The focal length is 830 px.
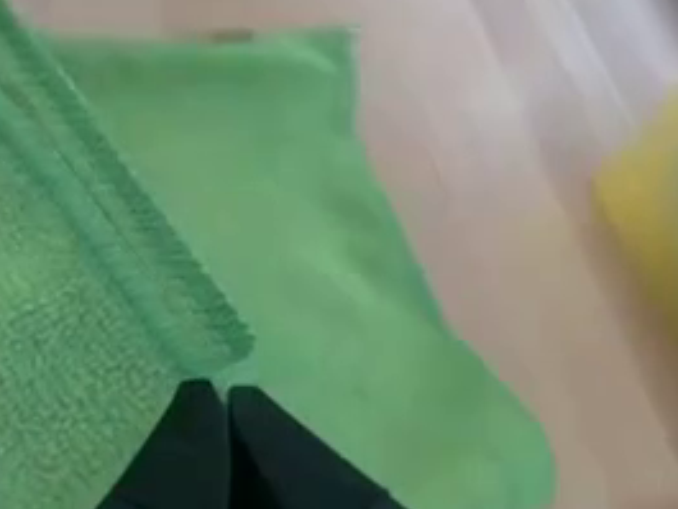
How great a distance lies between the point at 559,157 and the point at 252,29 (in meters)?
0.161

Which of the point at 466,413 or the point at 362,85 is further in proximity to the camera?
the point at 362,85

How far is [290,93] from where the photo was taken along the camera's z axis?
0.317 meters

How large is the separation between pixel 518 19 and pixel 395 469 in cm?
29.7

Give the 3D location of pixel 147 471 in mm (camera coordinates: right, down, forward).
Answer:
(-18, 20, 75)

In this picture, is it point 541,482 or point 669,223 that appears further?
point 669,223

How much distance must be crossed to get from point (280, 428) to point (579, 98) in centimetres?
40.2

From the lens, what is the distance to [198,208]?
0.265m

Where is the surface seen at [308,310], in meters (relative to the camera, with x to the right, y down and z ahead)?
(-0.011, 0.018, 0.268)

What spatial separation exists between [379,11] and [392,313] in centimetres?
17.4

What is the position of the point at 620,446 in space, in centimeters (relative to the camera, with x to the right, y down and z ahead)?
(9.8, 6.9, 32.5)

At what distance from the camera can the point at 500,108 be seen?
0.413 meters

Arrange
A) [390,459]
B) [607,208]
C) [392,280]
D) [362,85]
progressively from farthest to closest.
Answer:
[607,208]
[362,85]
[392,280]
[390,459]

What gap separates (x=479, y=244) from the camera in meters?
0.346

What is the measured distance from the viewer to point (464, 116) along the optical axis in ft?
1.286

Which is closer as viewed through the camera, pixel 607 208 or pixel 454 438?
pixel 454 438

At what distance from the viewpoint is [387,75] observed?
37.6 centimetres

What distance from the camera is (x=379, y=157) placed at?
1.117ft

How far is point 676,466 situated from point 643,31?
0.304 m

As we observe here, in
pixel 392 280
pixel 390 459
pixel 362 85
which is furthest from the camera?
pixel 362 85

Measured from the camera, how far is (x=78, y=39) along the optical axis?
0.273 meters

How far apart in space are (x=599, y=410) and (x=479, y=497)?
83 millimetres

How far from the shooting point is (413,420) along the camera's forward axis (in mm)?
269
